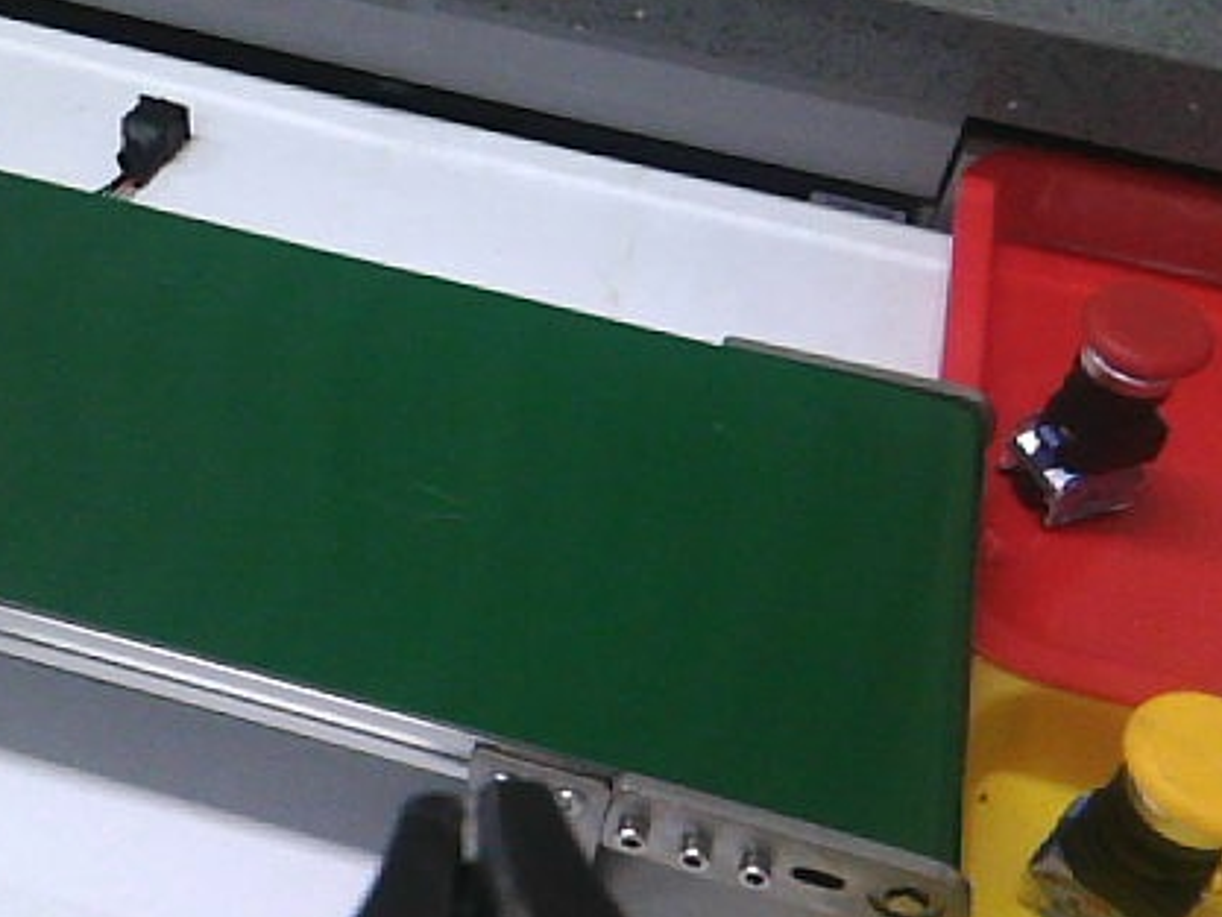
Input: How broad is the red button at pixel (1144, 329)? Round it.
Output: About 4 cm.
